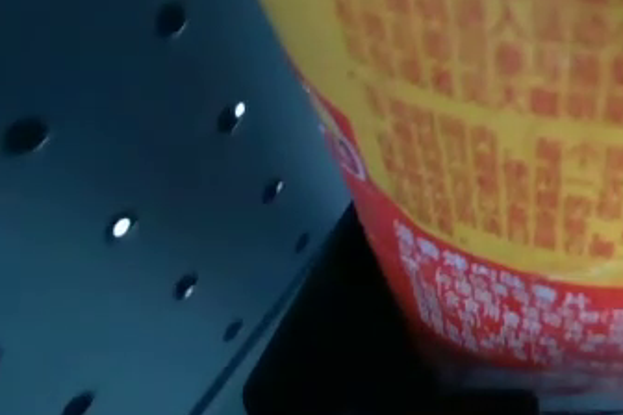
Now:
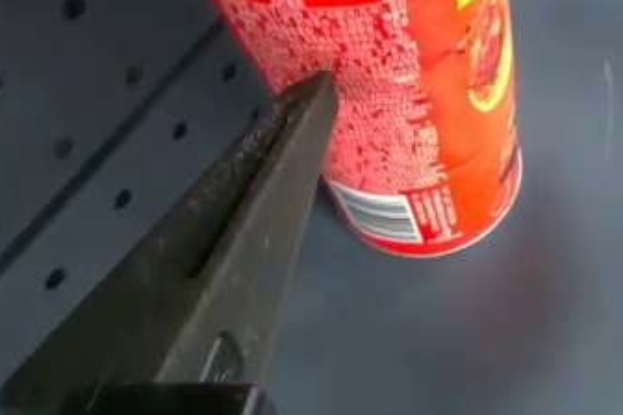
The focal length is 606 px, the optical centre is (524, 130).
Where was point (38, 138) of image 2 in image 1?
[212, 326]
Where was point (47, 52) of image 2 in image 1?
[238, 240]
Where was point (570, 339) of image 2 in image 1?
out of view
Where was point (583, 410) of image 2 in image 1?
out of view
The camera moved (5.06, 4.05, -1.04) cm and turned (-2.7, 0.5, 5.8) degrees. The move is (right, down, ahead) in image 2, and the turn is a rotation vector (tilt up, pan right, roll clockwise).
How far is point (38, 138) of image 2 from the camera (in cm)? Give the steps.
Same point in image 1: (212, 326)
Lens distortion: too large to triangulate
Depth by eye ≈ 13.9 cm
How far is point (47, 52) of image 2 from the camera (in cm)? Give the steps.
Same point in image 1: (238, 240)
Lens distortion: too large to triangulate
Depth by eye ≈ 13.6 cm
